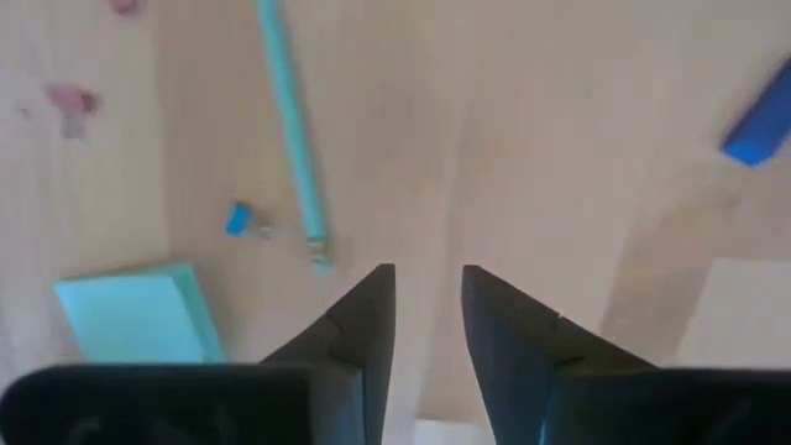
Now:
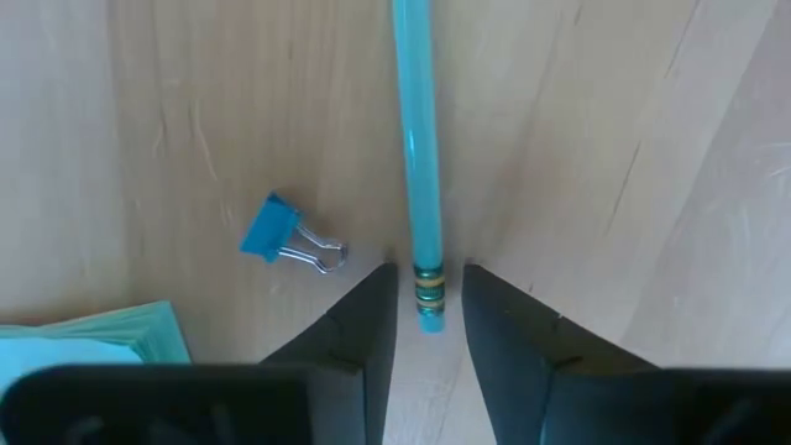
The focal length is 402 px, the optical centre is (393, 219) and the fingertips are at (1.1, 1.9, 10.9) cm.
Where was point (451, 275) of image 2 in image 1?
[334, 242]
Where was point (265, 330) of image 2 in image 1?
[241, 271]
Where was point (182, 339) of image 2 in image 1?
[197, 281]
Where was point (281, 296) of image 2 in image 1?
[247, 254]
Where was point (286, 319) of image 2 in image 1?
[250, 265]
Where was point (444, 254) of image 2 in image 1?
[325, 229]
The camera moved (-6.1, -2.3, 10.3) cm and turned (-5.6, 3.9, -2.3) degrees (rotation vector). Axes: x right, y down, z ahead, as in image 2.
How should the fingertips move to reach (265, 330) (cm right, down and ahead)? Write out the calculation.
In image 1: (241, 271)
Lens distortion: small
With the camera's turn undone = (241, 271) rotated by (5.6, -3.9, 2.3) degrees = (209, 226)
Shift in y = 226 - 330 = -104 px
Pixels from centre = 226 - 219 = 7 px
Depth = (focal length * move down - pixels from centre * move ahead) / shift = (402 * (-2.3) - 7 * 10.3) / (-104) = (-924.6 - 72.1) / (-104) = -996.7 / (-104) = 9.6 cm
Right of the camera = (x - centre x) * depth / focal length = (265 - 393) * 9.6 / 402 = -3.1 cm
Down from the camera = (y - centre y) * depth / focal length = (330 - 219) * 9.6 / 402 = 2.7 cm
From the fingertips = (right, down, depth) - fingertips = (-3.1, 2.7, 9.6) - (1.1, 1.9, 10.9) = (-4.2, 0.8, -1.3) cm
Would the fingertips close on that exact spot? maybe
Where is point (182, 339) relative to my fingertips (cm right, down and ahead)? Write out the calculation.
In image 1: (197, 281)
Lens distortion: small
With the camera's turn undone = (197, 281) rotated by (5.6, -3.9, 2.3) degrees = (162, 234)
Shift in y = 234 - 339 = -105 px
Pixels from centre = 234 - 219 = 15 px
Depth = (focal length * move down - pixels from centre * move ahead) / shift = (402 * (-2.3) - 15 * 10.3) / (-105) = (-924.6 - 154.5) / (-105) = -1079.1 / (-105) = 10.3 cm
Right of the camera = (x - centre x) * depth / focal length = (182 - 393) * 10.3 / 402 = -5.4 cm
Down from the camera = (y - centre y) * depth / focal length = (339 - 219) * 10.3 / 402 = 3.1 cm
From the fingertips = (right, down, depth) - fingertips = (-5.4, 3.1, 10.3) - (1.1, 1.9, 10.9) = (-6.5, 1.2, -0.6) cm
Would the fingertips close on that exact spot? no
